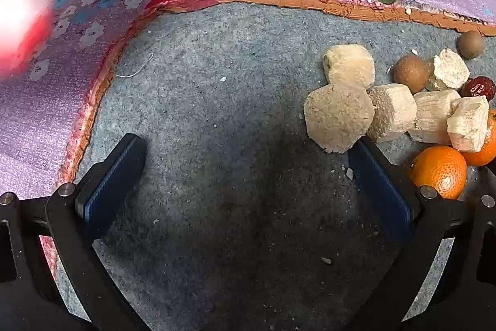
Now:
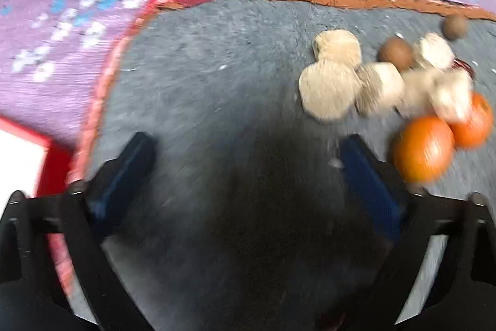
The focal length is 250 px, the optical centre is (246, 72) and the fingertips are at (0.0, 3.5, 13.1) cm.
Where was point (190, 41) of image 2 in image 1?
[191, 48]
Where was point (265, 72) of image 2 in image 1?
[269, 88]
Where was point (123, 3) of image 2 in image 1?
[125, 2]
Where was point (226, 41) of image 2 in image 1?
[229, 50]
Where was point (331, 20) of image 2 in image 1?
[344, 32]
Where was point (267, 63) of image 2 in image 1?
[271, 78]
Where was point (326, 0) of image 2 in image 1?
[338, 10]
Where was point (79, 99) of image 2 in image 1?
[73, 103]
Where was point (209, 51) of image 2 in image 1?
[210, 61]
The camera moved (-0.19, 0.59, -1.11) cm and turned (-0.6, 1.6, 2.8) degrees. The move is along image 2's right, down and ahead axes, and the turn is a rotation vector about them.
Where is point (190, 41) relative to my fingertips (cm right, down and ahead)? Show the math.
Match in image 1: (191, 48)
Lens distortion: small
Without the rotation = (191, 48) rotated by (0.6, -1.6, -2.8) degrees = (182, 48)
Shift in x = 182 − 190 = -8 px, too small to triangulate
Depth ≈ 15.2 cm
Right of the camera = (x − centre x) × depth / focal length = (190 − 246) × 15.2 / 250 = -3.4 cm
Down from the camera = (y − centre y) × depth / focal length = (41 − 72) × 15.2 / 250 = -1.9 cm
Offset = (right, down, depth) − fingertips = (-3.4, -1.9, 15.2) − (0.0, 3.5, 13.1) = (-3.4, -5.4, 2.1) cm
If I closed now, would that point be between the fingertips? no
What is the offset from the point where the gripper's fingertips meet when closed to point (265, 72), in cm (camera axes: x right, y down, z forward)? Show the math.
Match in image 1: (269, 88)
Lens distortion: small
Without the rotation = (269, 88) rotated by (0.6, -1.6, -2.8) degrees = (263, 84)
Shift in y = 84 − 72 = 12 px
Pixels from centre = 84 − 72 = 12 px
Depth = (focal length × move down − pixels from centre × move ahead) / shift = (250 × 0.59 − 12 × (-1.11)) / 12 = (147.5 − (-13.32)) / 12 = 160.82 / 12 = 13.4 cm
Right of the camera = (x − centre x) × depth / focal length = (265 − 246) × 13.4 / 250 = 1.0 cm
Down from the camera = (y − centre y) × depth / focal length = (72 − 72) × 13.4 / 250 = 0.0 cm
Offset = (right, down, depth) − fingertips = (1.0, 0.0, 13.4) − (0.0, 3.5, 13.1) = (1.0, -3.5, 0.3) cm
If I closed now, would that point be between the fingertips? no
